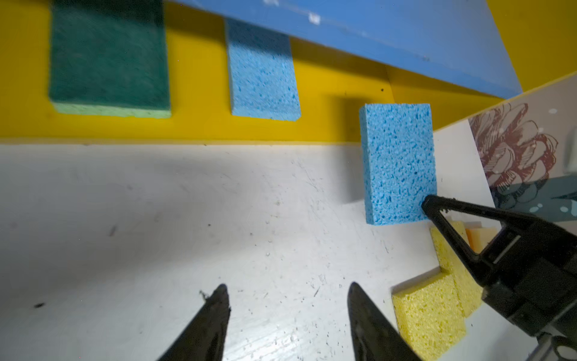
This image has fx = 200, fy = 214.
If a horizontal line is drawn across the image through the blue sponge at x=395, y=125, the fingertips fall below it.
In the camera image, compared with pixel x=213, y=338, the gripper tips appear higher.
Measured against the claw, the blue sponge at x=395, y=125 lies right.
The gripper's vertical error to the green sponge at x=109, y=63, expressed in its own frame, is 9.0 cm up.
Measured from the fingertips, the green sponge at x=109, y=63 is 19.1 cm away.
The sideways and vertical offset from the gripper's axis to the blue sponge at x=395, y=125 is 11.9 cm right and 3.5 cm up.
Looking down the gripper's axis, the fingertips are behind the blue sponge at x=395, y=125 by 15.4 cm.
